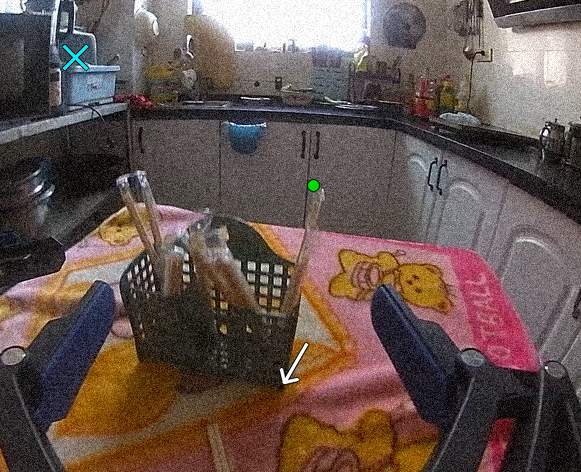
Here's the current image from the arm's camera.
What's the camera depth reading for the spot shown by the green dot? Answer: around 1572 millimetres
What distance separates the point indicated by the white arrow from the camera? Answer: around 329 millimetres
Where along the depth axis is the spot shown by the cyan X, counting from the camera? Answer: around 1108 millimetres
